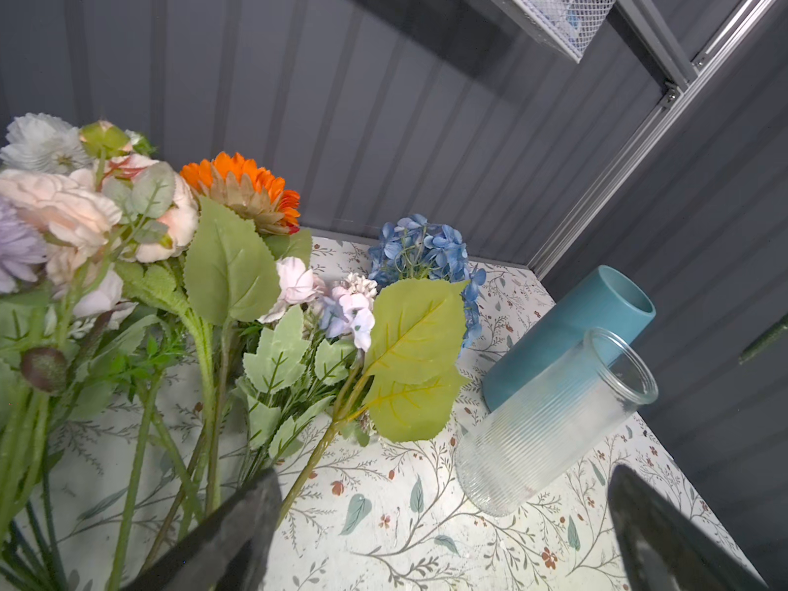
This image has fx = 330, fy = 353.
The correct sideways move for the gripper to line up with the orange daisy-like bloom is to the left.
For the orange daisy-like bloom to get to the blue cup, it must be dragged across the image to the right.
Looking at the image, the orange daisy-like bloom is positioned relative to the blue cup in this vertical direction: up.
